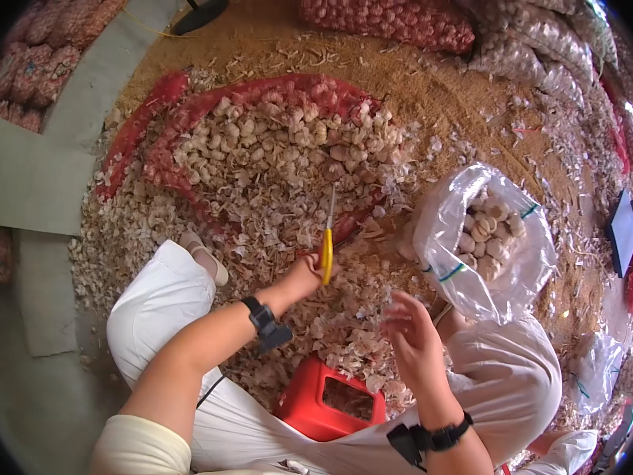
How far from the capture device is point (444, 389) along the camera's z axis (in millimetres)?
214

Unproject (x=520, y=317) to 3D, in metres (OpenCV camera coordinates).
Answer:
(0.403, 0.155, 0.333)

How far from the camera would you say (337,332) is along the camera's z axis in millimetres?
639

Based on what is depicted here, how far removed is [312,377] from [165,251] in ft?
1.529

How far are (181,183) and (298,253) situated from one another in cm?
46.7

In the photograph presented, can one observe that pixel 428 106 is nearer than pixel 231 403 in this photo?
No

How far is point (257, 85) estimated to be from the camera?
2.154ft

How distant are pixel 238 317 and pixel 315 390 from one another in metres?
0.292

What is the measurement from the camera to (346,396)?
611mm

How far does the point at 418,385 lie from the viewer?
220 millimetres

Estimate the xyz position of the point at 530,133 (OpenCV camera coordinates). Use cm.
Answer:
(85.4, -42.2, 61.7)

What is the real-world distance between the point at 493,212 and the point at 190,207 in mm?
935

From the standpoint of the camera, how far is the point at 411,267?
66.9 centimetres

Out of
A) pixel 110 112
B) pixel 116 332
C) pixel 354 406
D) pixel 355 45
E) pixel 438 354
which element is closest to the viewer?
pixel 438 354

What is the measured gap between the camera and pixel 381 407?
497 millimetres

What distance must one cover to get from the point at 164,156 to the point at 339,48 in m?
0.796

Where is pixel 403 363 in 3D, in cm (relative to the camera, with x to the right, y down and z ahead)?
(10.2, 14.7, 24.4)

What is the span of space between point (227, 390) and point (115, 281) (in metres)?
0.892

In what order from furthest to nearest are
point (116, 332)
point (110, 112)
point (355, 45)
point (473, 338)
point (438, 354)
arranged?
point (110, 112), point (355, 45), point (473, 338), point (116, 332), point (438, 354)

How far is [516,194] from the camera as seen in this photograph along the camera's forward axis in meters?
0.350

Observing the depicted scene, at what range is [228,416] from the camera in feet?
0.978

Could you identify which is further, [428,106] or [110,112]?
[110,112]
